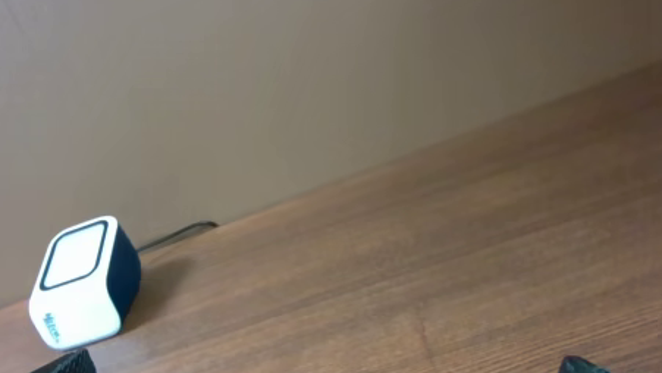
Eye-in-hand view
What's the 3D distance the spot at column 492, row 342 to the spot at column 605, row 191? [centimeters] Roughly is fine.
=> I get 20 cm.
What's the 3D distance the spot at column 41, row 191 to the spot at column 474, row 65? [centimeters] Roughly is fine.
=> I get 56 cm.
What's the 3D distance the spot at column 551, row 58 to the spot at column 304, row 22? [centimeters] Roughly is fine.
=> I get 31 cm.
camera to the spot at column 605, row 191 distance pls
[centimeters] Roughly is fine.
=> Roughly 42 cm from the viewpoint.
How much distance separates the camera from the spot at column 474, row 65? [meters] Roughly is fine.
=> 0.59 m from the camera.
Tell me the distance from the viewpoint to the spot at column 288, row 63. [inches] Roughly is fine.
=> The camera is 22 in from the spot at column 288, row 63.
